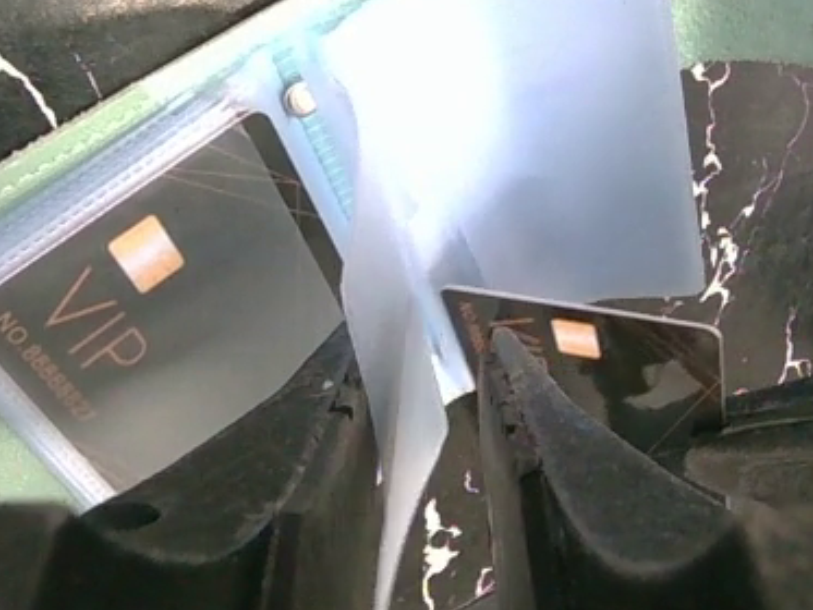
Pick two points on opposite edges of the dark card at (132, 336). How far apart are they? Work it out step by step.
Actual span: about 5.6 cm
Opposite edges: (33, 401), (316, 217)
Span in pixels = sqrt((316 - 33)^2 + (401 - 217)^2) = 338 px
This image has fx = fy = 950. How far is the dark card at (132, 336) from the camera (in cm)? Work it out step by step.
Depth = focal length * actual span / span in pixels = 950 * 5.6 / 338 = 15.7 cm
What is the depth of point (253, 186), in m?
0.16
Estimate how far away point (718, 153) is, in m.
0.24
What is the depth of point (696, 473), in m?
0.19
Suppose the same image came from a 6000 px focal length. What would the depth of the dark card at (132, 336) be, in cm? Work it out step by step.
Depth = focal length * actual span / span in pixels = 6000 * 5.6 / 338 = 99.4 cm
